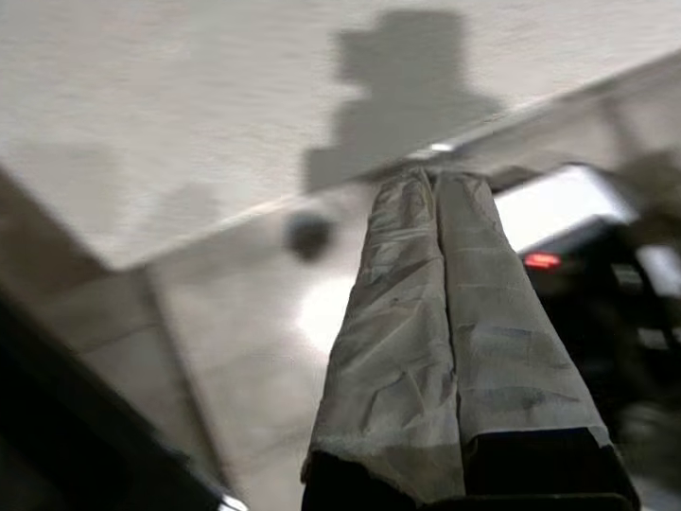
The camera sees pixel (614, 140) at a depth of 1095 millimeters.
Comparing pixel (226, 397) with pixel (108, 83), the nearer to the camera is pixel (108, 83).
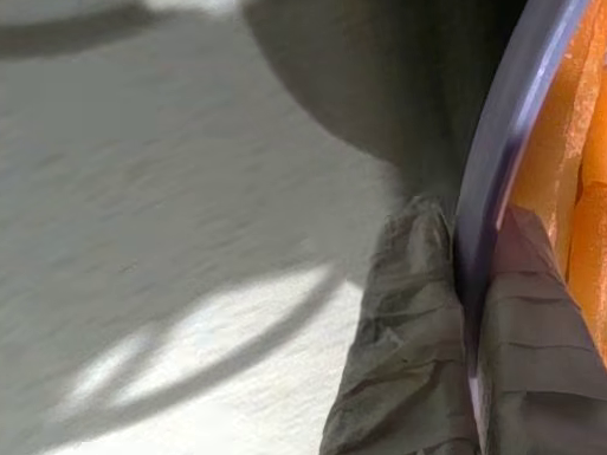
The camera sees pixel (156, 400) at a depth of 217 millimeters.
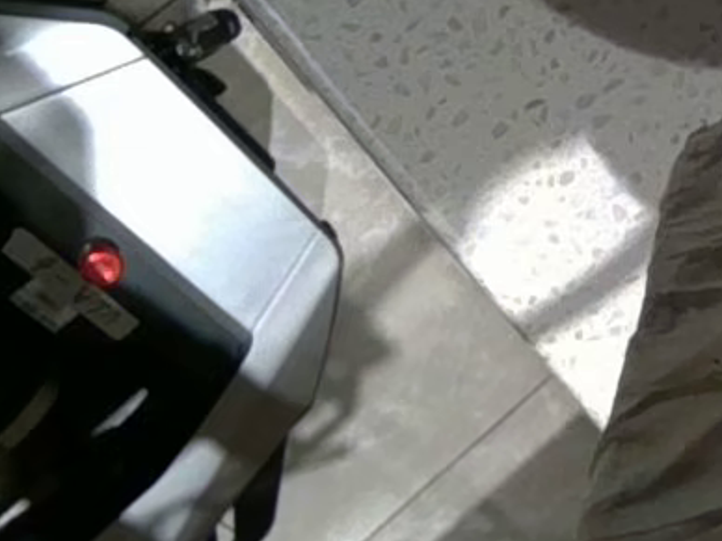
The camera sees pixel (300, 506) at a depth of 1292 millimeters.
